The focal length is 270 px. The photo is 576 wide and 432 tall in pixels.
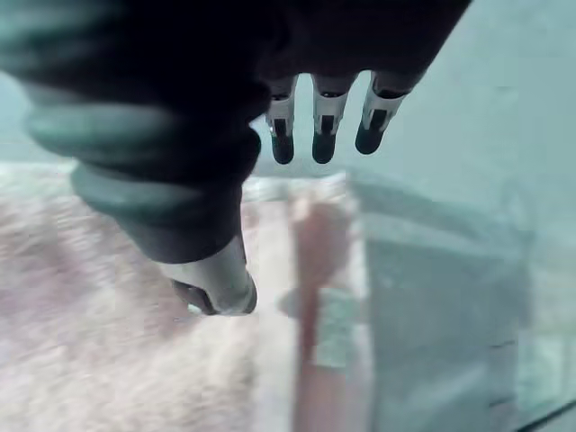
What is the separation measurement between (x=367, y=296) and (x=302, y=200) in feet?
0.295

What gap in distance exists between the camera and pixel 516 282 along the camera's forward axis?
0.271 meters

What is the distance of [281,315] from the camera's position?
0.598 ft

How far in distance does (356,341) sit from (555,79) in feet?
1.335

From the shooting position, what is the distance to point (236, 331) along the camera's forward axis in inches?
6.73

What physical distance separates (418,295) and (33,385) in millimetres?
258

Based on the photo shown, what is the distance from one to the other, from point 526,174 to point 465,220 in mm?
112

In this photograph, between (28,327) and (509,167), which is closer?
(28,327)

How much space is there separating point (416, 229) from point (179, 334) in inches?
7.75

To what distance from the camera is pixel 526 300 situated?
27.5 centimetres

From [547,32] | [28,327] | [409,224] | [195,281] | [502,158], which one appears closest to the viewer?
[195,281]

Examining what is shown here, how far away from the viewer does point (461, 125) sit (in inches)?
10.11

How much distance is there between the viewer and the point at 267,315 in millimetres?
179

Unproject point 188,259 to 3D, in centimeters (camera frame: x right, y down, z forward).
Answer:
(-2.2, 0.8, 6.4)

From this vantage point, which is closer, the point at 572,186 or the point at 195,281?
the point at 195,281

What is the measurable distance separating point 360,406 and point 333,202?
152mm

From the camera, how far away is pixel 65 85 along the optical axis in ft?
0.124

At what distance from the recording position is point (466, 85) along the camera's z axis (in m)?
0.264

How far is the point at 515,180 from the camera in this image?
0.919 feet

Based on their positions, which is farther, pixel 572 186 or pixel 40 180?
pixel 572 186

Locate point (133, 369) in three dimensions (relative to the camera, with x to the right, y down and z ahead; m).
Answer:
(-0.081, 0.080, 0.150)

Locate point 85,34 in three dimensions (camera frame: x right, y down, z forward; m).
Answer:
(-0.024, -0.024, 0.033)

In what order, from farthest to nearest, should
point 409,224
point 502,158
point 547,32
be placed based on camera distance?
1. point 547,32
2. point 502,158
3. point 409,224
